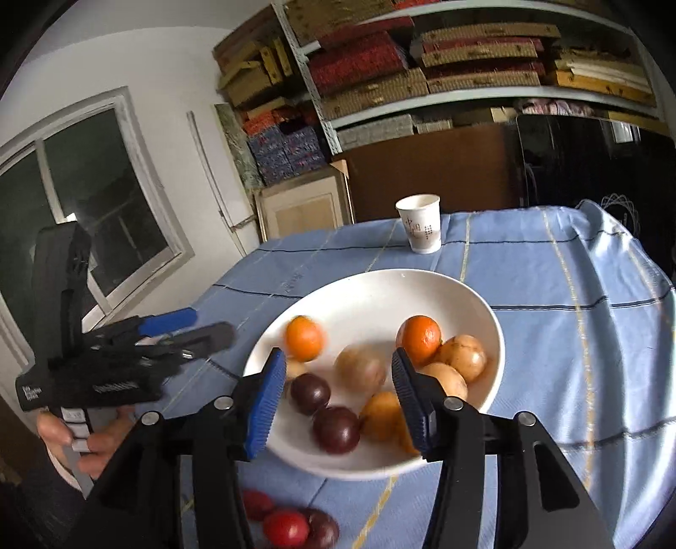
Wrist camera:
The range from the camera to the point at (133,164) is 0.96 m.
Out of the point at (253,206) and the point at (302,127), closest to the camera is the point at (302,127).
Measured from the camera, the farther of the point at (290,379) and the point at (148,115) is the point at (148,115).
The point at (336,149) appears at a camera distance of 1.26 m.
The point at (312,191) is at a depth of 1.35 m.
